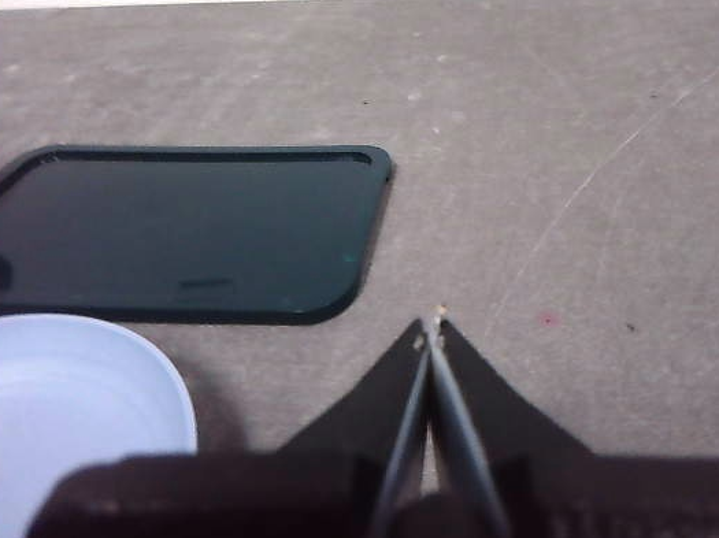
**Question:** do i go right to grab the black tray seen at (182, 234)? (Y/N)
**Answer:** N

**Question:** Estimate how far from the lens the black tray seen at (182, 234) is. [centimeters] Digits only.
**Answer:** 35.5

